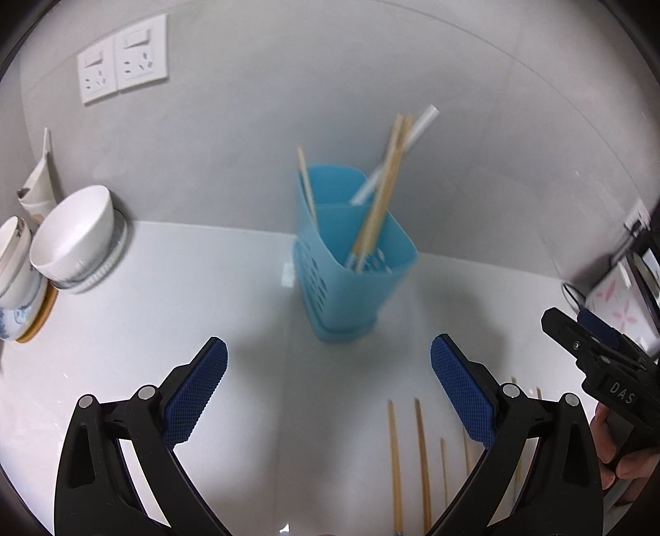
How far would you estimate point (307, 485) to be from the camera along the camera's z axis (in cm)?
18.4

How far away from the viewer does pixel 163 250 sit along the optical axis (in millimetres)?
334

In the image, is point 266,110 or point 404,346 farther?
point 404,346

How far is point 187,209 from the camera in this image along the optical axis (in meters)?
0.344

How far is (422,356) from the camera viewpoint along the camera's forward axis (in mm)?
292

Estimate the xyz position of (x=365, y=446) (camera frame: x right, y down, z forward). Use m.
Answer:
(0.041, 0.183, 0.219)

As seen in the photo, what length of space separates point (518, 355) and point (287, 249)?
0.405m

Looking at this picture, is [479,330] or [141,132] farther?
[479,330]

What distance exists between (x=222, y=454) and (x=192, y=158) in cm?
35.2

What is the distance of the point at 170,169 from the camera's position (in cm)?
28.7

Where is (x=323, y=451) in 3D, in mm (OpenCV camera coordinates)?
(-3, 182, 211)

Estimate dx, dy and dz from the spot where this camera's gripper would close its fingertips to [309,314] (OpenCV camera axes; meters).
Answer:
(-0.020, 0.016, 0.170)

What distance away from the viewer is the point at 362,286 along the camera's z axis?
7.87 inches

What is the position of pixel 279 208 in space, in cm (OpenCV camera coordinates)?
(-6.5, -8.9, 34.5)

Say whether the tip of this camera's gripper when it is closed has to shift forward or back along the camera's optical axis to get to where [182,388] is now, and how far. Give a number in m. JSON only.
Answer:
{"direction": "back", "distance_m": 0.061}

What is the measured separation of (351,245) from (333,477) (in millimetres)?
253

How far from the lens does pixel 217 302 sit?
11.76 inches

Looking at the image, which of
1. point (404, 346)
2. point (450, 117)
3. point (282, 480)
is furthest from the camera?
point (404, 346)

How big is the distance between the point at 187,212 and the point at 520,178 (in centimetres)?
50.4

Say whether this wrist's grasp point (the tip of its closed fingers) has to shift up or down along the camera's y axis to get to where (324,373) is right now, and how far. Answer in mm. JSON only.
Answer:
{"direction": "down", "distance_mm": 78}

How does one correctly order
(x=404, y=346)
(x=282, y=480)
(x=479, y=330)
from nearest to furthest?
(x=282, y=480) → (x=404, y=346) → (x=479, y=330)

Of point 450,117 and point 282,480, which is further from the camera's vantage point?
point 450,117

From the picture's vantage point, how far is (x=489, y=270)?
410 millimetres

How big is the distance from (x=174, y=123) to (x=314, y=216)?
0.221 metres

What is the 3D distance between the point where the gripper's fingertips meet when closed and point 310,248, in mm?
134

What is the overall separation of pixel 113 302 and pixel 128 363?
0.101m

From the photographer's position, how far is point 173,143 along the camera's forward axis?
257mm
